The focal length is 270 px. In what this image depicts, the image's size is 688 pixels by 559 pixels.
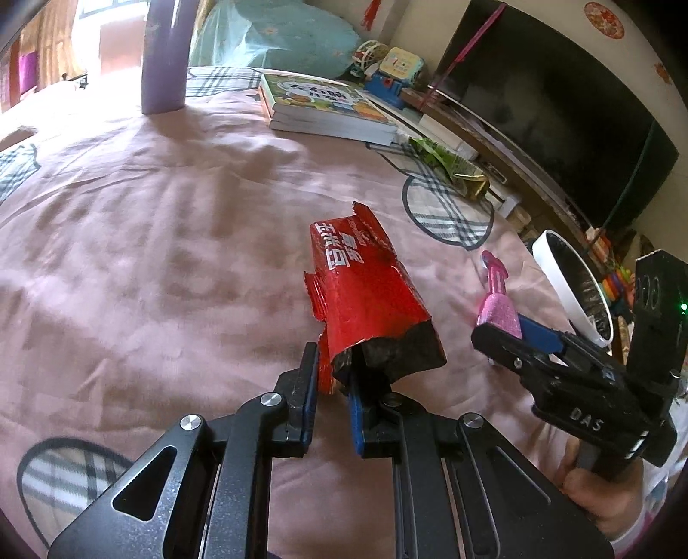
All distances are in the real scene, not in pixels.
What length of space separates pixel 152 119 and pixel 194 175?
0.150m

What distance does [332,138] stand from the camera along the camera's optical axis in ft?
0.892

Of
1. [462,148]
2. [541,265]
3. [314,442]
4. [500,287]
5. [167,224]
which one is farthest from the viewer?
[462,148]

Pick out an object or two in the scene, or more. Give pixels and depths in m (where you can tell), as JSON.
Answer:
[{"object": "red snack wrapper", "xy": [366, 296], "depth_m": 0.077}, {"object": "dark television", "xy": [559, 115]}]

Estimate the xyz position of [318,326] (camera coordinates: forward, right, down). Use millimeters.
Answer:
(139, -6, 23)

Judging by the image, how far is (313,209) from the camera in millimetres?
188

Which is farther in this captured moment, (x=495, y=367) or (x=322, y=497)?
(x=495, y=367)

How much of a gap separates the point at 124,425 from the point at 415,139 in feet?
1.219

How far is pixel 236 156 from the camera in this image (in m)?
0.198

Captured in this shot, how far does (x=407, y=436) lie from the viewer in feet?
0.201

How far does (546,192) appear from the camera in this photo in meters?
0.817

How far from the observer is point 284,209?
0.180m

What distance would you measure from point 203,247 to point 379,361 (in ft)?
0.387

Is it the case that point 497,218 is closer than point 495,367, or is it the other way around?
point 495,367

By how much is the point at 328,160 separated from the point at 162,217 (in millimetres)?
161

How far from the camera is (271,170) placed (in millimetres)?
201

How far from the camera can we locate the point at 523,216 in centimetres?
90.0

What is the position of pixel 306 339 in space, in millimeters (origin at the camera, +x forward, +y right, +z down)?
(132, -12, 29)
